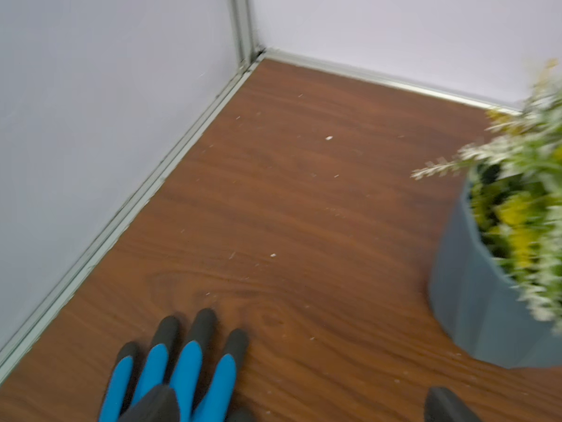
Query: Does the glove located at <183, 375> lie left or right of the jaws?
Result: left
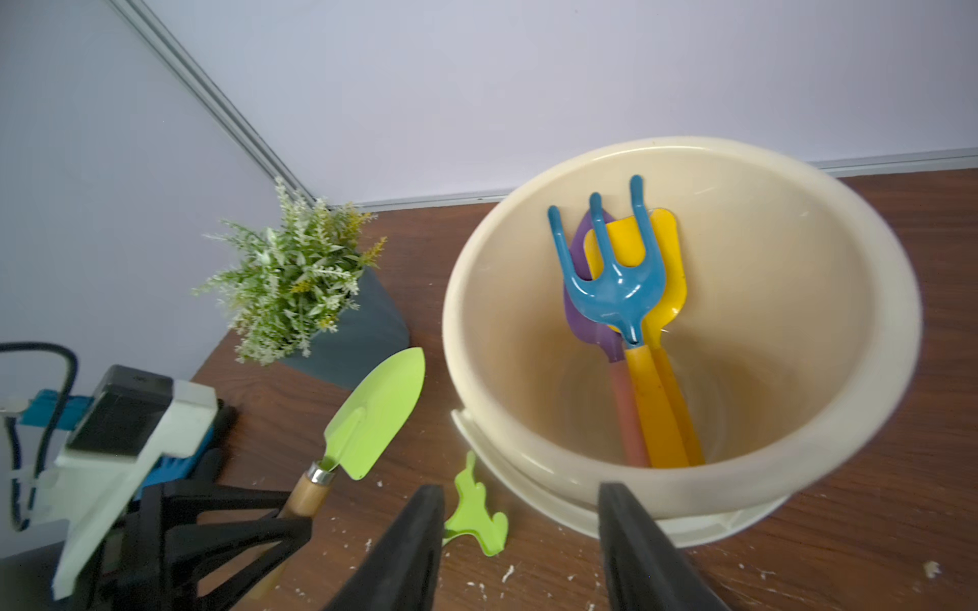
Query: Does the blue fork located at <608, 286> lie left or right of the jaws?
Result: right
